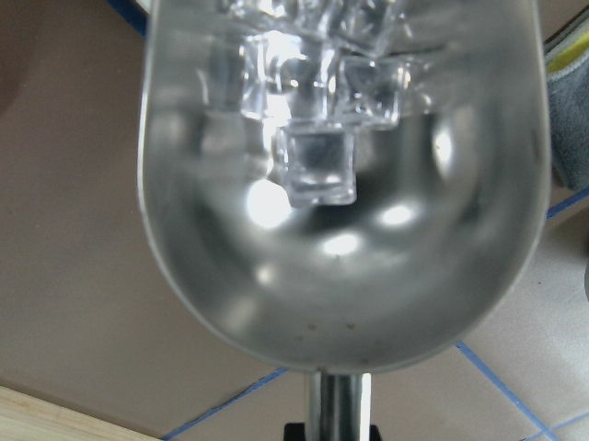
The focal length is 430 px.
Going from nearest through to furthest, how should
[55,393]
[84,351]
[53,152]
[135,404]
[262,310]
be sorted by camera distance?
[262,310] < [53,152] < [84,351] < [55,393] < [135,404]

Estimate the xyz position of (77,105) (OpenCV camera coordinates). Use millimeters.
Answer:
(-132, -69, 258)

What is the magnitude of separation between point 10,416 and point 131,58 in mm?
374

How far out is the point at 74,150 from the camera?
274 millimetres

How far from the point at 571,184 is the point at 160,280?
13.08 inches

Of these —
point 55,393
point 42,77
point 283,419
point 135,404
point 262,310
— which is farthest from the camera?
point 283,419

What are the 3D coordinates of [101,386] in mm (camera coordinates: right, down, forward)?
(-193, 167, 423)

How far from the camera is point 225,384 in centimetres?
44.5

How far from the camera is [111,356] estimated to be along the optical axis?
0.40 m

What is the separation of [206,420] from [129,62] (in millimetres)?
396

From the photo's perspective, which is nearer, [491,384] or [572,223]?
[572,223]

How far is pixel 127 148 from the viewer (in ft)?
0.91

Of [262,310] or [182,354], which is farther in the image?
[182,354]

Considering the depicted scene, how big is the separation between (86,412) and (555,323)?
1.659 feet

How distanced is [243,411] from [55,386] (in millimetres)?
194

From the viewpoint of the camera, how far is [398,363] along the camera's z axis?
0.14 m

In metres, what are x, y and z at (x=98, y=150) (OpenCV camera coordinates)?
(-0.128, -0.045, 0.276)

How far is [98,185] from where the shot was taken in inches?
11.47

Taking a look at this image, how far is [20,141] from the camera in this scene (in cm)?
26.7

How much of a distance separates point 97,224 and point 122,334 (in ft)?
0.41

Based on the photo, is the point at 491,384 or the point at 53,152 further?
the point at 491,384

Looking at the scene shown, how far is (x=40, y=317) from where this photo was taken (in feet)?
1.18

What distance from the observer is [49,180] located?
285 millimetres
